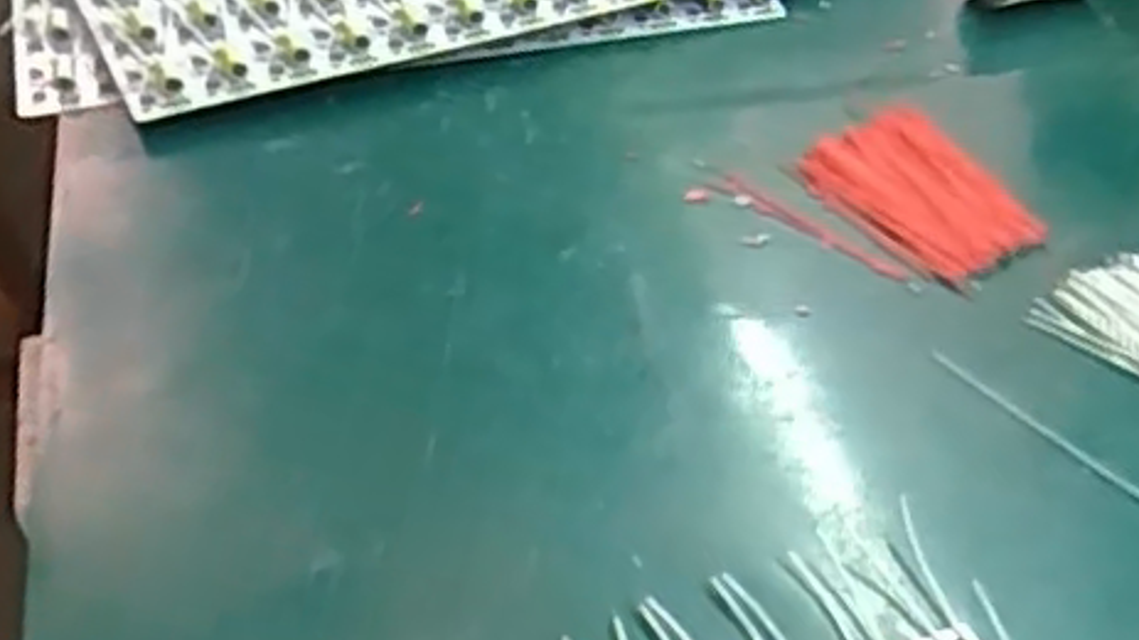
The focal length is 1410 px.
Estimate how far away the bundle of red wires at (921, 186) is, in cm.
49.7
